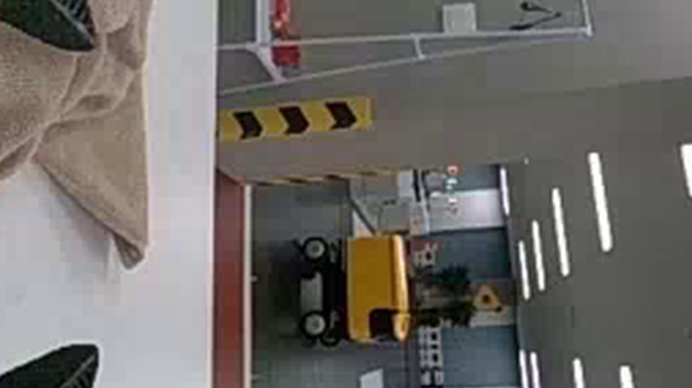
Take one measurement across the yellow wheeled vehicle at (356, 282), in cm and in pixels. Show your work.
True size ≈ 70.9 cm
Endpoints: (356, 239), (356, 340)
Size in pixels = 340 - 239 = 101 px
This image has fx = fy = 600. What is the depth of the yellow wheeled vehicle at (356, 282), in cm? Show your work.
Depth = focal length · true size / size in pixels = 600 · 70.9 / 101 = 421.2 cm
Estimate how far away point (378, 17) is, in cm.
235.8
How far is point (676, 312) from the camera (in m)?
4.437
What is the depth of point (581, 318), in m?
7.743
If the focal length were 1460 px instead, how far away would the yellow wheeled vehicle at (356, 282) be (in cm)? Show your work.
Depth = focal length · true size / size in pixels = 1460 · 70.9 / 101 = 1024.9 cm
